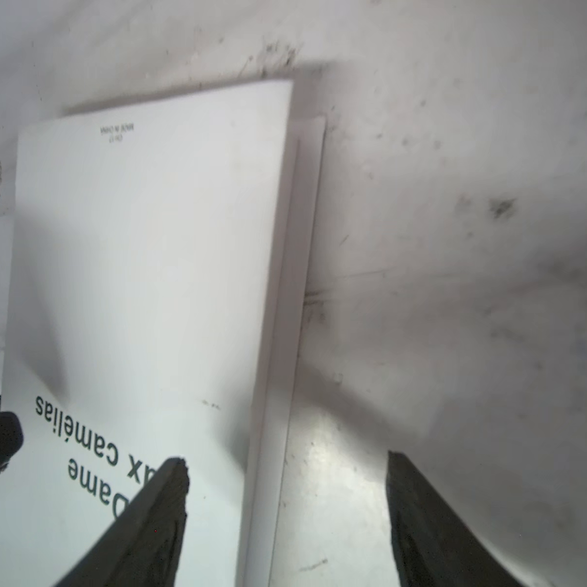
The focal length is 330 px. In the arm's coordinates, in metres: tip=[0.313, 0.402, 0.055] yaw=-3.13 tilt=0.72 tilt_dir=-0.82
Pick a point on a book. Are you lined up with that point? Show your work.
Book: at (165, 196)
Where the gripper would land if lowered vertically: (322, 432)
Offset right in the image: about -0.051 m
Offset up in the image: about 0.083 m
Image right, in the arm's axes = (cos(yaw), sin(yaw)) = (cos(-3.13), sin(-3.13)) = (-1.000, -0.012)
Image up, in the arm's axes = (-sin(yaw), cos(yaw)) = (0.012, -1.000)
Move = offset right * image right + offset up * image up = -0.051 * (-1.000, -0.012) + 0.083 * (0.012, -1.000) = (0.052, -0.082) m
Target = tip + move = (0.313, 0.402) + (0.052, -0.082) = (0.365, 0.320) m
Distance to move = sqrt(0.052^2 + (-0.082)^2) = 0.097 m
Lined up (within 0.02 m)? 0.097 >= 0.02, so no
